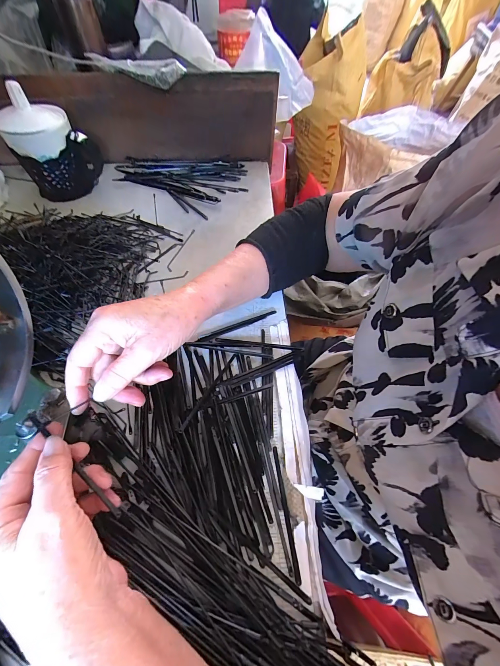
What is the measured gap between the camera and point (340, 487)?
316 millimetres

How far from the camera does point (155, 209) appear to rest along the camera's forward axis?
0.423m

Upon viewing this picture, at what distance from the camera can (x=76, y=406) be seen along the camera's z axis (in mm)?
201

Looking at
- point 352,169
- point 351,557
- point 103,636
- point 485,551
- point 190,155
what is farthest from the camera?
point 352,169

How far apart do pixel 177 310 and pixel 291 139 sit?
175.3 centimetres

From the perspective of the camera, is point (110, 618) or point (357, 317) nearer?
point (110, 618)

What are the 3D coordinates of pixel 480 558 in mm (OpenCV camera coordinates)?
(132, 131, 155)

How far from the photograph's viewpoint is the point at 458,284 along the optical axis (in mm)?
202

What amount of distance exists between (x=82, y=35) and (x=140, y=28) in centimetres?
13.3

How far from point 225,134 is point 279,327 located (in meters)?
0.372

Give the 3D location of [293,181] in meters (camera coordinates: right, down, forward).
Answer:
(0.255, -0.908, 1.685)

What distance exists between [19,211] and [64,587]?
0.508m

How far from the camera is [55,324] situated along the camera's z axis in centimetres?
28.6

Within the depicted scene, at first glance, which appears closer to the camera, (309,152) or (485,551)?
(485,551)

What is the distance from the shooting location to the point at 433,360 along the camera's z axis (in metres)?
0.206

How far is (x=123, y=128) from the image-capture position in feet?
1.498

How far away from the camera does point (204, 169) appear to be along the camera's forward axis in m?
0.473

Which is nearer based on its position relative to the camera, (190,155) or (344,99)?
(190,155)

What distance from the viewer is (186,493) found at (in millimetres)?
219

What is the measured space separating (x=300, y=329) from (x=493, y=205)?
567mm

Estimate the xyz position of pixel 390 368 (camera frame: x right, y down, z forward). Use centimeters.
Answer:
(12.2, 3.2, 24.0)

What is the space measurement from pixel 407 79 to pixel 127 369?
1.951m

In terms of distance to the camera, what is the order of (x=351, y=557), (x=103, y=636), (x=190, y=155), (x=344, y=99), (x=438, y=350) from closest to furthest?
1. (x=103, y=636)
2. (x=438, y=350)
3. (x=351, y=557)
4. (x=190, y=155)
5. (x=344, y=99)
